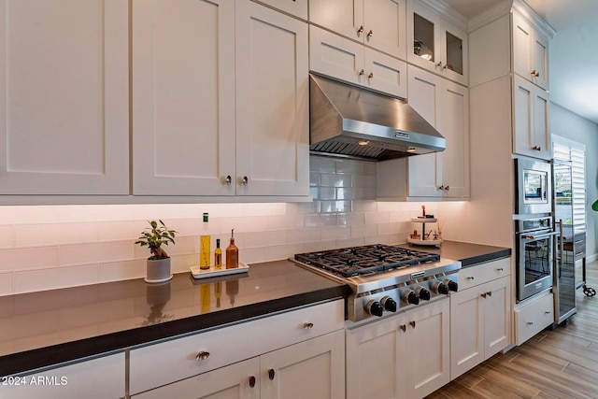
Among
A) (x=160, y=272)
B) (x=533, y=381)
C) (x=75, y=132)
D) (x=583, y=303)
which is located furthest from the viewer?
(x=583, y=303)

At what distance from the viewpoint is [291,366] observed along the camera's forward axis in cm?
119

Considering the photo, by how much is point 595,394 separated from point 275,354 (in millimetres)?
2326

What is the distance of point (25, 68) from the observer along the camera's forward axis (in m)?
0.99

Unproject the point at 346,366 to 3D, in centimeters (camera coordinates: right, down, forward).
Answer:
(23, 80, 134)

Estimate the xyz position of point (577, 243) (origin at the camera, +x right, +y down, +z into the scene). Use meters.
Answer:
(3.33, 0.52, 3.35)

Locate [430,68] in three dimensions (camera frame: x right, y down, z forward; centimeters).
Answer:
(103, -103, 220)

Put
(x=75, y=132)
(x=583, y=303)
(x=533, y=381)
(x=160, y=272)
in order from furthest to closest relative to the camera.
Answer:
(x=583, y=303), (x=533, y=381), (x=160, y=272), (x=75, y=132)

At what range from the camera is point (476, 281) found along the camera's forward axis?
199 centimetres

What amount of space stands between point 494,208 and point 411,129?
1.23 meters

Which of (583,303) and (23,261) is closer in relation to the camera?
(23,261)

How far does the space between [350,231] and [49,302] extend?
1.79 m

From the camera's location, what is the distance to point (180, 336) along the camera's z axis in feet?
3.15

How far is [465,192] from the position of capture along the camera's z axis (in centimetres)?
247

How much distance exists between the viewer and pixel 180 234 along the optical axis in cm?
157

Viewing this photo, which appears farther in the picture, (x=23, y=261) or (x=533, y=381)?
(x=533, y=381)

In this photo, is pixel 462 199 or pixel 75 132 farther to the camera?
pixel 462 199

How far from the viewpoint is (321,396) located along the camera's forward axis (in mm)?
1273

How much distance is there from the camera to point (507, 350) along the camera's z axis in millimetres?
2398

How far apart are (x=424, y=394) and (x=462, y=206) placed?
1597 mm

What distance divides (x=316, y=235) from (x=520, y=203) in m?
1.71

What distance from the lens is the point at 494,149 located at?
2355 mm

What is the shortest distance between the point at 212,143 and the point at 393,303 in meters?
1.18
